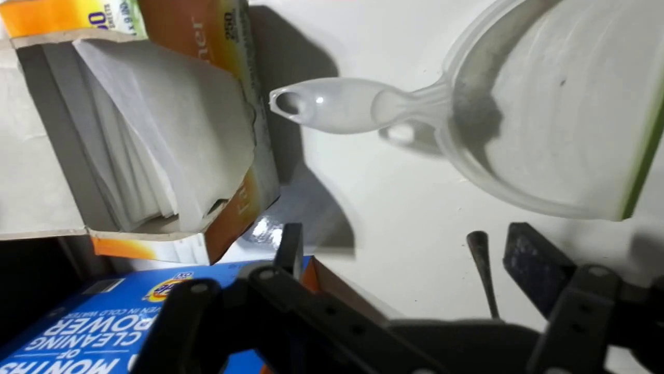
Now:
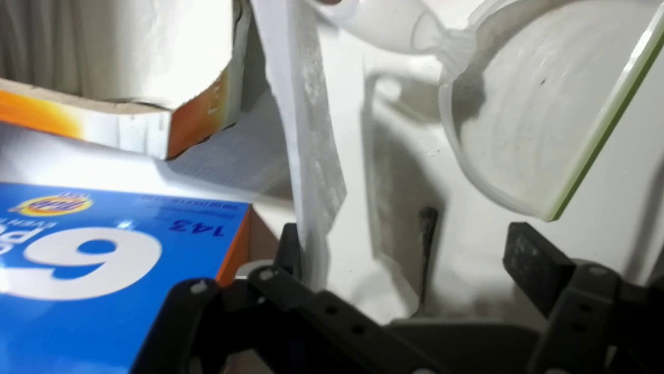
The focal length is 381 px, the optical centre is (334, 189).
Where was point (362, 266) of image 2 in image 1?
[427, 295]
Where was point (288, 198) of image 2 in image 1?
[344, 245]
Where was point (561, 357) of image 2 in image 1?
on the gripper
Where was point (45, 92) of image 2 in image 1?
[127, 234]
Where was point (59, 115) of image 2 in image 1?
[139, 247]
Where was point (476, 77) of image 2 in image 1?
[485, 99]
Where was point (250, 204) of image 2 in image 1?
[312, 256]
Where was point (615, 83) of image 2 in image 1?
[657, 58]
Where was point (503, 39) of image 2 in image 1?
[503, 56]
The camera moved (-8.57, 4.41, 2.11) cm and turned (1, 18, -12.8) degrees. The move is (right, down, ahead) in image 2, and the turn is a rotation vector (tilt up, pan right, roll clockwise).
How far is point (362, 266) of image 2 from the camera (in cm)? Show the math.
Same point in image 1: (427, 295)
Lens distortion: small
With the camera's turn undone = (427, 295) rotated by (-1, -18, 12.8) degrees = (280, 305)
Parallax in x = 280 − 362 = -82 px
Pixels from centre = 280 − 334 = -54 px
Depth = (focal length × move right − pixels from centre × move ahead) / parallax = (381 × (-8.57) − (-54) × 2.11) / (-82) = (-3265.17 − (-113.94)) / (-82) = -3151.23 / (-82) = 38.4 cm
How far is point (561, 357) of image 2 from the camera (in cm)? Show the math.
Same point in image 1: it moves with the camera, so can't triangulate
Depth by eye ≈ 7.4 cm
